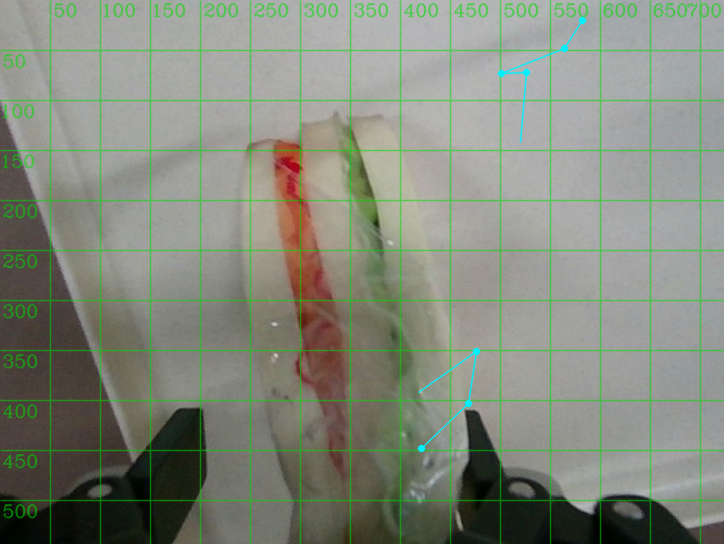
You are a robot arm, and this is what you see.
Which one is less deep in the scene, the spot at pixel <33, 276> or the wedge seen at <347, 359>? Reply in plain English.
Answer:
Going with the wedge seen at <347, 359>.
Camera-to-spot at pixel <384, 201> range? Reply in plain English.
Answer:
I'd estimate 143 mm.
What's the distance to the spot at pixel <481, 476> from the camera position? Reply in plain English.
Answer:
I'd estimate 119 mm.
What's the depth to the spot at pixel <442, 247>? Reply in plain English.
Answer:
Roughly 185 mm.
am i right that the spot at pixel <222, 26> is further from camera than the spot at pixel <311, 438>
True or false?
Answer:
true
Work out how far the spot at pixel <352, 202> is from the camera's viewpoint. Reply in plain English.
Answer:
I'd say 141 mm.
